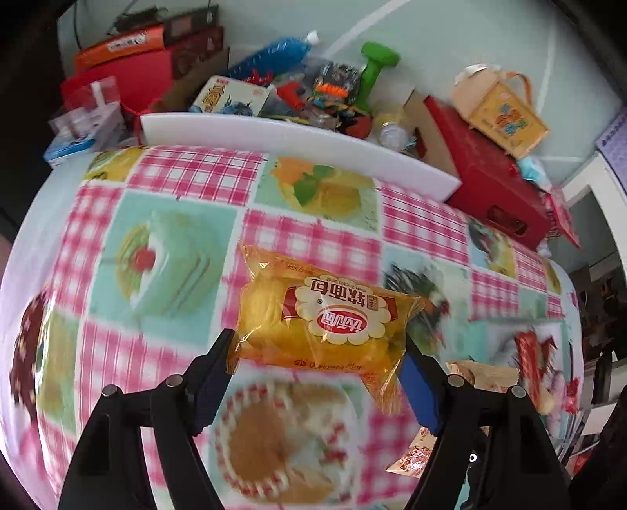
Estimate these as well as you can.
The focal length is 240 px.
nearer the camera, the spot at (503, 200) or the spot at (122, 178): spot at (122, 178)
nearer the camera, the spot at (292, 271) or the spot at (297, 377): spot at (292, 271)
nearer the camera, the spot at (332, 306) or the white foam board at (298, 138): spot at (332, 306)
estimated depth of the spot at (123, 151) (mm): 176
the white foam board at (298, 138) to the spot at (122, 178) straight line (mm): 184
